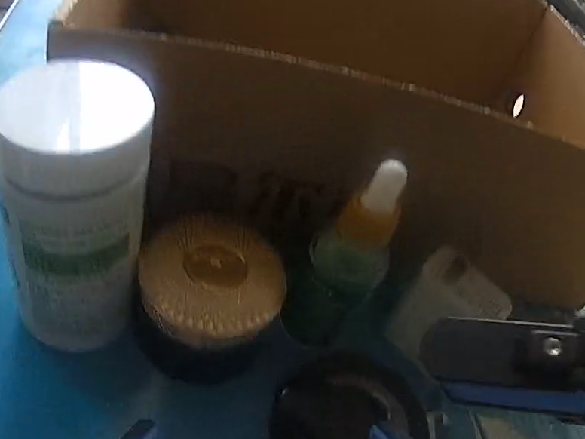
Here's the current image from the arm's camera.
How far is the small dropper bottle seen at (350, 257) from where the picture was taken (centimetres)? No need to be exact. 21 centimetres
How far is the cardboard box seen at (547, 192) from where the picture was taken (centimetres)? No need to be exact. 23 centimetres
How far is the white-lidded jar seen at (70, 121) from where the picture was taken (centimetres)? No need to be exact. 15 centimetres
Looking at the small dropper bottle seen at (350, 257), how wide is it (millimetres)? 30 millimetres
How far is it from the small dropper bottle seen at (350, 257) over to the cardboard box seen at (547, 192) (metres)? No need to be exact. 0.10 metres
